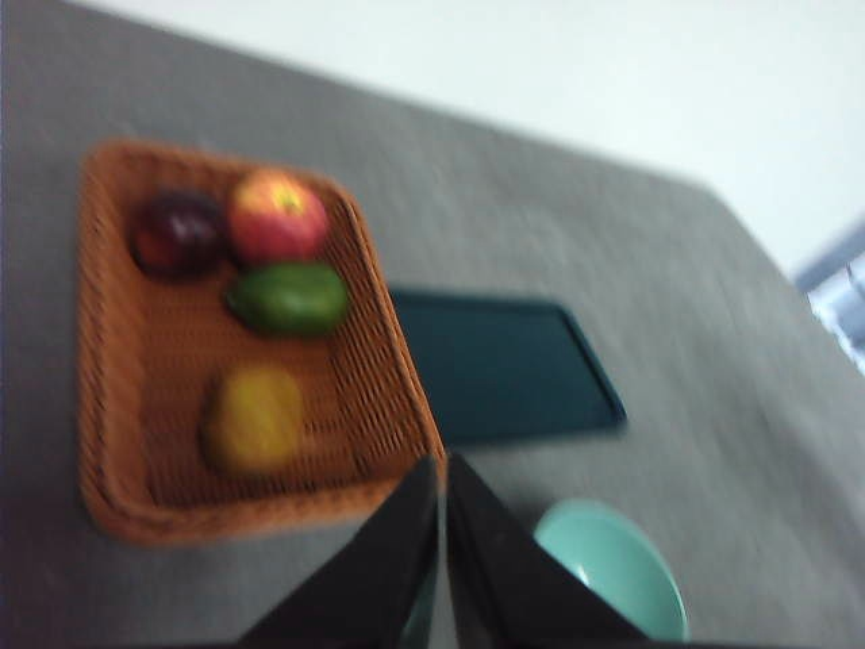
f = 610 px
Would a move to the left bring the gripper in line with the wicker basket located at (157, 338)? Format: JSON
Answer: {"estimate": true}
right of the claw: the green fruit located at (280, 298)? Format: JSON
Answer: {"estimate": false}
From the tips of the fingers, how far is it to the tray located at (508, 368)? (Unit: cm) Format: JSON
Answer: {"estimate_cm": 44.2}
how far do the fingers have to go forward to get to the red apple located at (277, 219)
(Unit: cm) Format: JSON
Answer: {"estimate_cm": 32.3}
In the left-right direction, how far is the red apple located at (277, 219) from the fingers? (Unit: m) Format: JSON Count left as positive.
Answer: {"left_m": 0.117}
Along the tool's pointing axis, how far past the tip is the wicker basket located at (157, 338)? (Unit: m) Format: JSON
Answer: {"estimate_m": 0.266}
